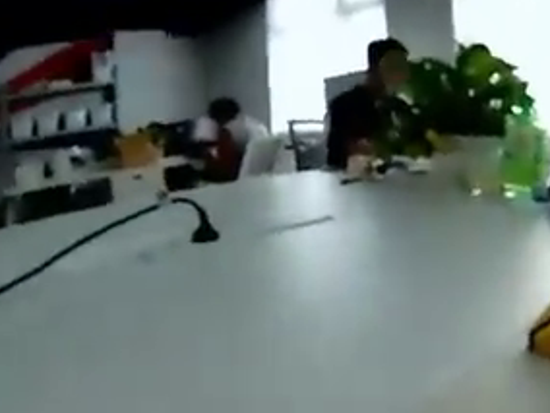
Checking the white table at <99, 371> against the plug at <202, 229>, the farther from the camera turns out to be the plug.
The camera depth at point <117, 185> is 277.2 cm.
Point <140, 45> is more remote from the camera than point <549, 280> by 477.2 cm.
Measured from the camera, point <262, 146> sits behind the green plant at <458, 109> by 194.8 cm.
Point <169, 363> sits 23.7 cm from the camera.
Point <498, 152> appears at a camera distance of 80.0 cm.
